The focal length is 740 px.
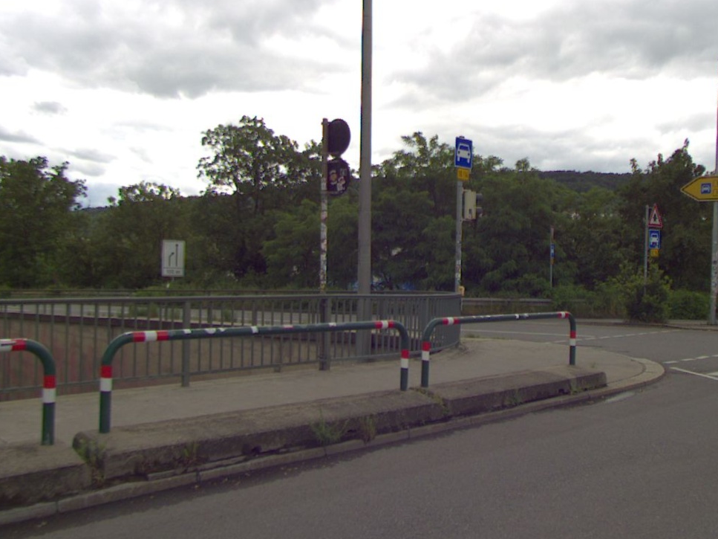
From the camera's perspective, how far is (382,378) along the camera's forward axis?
30.1 ft

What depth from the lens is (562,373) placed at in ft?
28.9

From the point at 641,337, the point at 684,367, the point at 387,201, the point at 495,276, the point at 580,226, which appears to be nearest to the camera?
the point at 684,367

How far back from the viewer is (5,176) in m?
75.6

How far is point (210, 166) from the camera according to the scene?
47.8 m

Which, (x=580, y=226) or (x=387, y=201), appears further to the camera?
(x=580, y=226)

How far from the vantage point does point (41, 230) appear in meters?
65.0

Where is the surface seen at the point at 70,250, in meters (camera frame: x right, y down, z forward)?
(-22.11, -1.35, 57.83)

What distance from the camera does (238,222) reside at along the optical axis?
46.3 m

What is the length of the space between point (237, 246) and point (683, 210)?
90.1 ft

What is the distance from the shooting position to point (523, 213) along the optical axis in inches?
1309

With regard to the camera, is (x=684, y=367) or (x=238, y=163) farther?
(x=238, y=163)

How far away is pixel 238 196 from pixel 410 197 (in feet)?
51.3

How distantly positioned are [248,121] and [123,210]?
13362 millimetres

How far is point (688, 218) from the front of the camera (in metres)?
35.0

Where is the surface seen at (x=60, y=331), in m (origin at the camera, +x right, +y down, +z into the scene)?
(-12.15, 2.46, 30.74)

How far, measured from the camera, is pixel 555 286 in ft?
104

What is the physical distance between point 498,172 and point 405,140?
555cm

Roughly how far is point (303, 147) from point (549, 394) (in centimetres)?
4305

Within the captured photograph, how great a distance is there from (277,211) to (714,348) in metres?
31.8

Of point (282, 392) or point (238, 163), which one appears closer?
point (282, 392)

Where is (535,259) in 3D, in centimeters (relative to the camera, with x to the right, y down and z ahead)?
(840, -48, 3460)

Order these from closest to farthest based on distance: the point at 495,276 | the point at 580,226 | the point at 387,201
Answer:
the point at 495,276
the point at 387,201
the point at 580,226
